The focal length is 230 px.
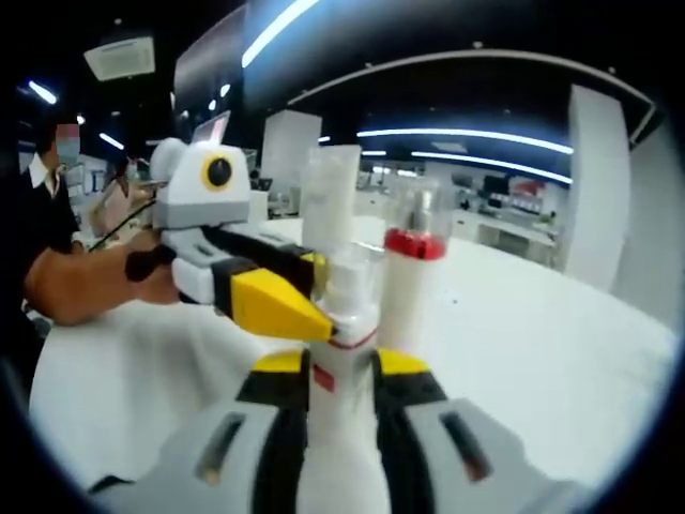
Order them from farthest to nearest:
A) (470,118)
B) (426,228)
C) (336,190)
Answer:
(470,118) → (336,190) → (426,228)

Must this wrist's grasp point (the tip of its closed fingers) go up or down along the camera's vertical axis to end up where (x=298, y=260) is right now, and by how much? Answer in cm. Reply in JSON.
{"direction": "up", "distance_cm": 5.1}

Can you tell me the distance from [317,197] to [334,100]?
187.25 inches

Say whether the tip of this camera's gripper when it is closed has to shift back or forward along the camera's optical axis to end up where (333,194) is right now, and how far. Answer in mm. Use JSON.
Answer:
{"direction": "forward", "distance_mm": 46}

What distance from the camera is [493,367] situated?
183 mm

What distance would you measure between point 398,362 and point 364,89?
4.31m

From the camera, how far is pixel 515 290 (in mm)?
380

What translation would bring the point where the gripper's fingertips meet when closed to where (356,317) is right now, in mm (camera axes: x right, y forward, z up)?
(-5, -33, 28)

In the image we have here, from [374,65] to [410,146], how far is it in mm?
3346

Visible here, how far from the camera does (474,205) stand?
444.8cm

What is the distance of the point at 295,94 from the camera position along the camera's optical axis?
3.54 meters

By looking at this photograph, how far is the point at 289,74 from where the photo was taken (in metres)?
2.72

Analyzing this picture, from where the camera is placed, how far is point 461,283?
40.8cm

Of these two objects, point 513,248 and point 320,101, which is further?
point 320,101

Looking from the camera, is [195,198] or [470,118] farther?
[470,118]

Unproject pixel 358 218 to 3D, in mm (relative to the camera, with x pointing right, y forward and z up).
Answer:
(76, 1030, 160)

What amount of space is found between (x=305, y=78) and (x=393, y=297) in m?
4.06

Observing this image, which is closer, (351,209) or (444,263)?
(351,209)

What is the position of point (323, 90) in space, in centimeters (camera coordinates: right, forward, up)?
(-33.3, 341.4, 307.5)

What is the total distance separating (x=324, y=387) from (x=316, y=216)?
0.430 feet

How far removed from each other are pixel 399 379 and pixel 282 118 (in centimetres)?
535.3

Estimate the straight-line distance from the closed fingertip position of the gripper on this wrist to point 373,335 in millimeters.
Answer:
29

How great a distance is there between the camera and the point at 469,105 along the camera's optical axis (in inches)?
107.43

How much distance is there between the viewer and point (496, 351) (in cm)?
20.9

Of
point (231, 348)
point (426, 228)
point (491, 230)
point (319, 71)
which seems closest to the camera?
point (426, 228)

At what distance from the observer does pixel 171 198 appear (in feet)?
0.39

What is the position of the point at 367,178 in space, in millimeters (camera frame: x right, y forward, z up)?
(692, 5688, 1993)
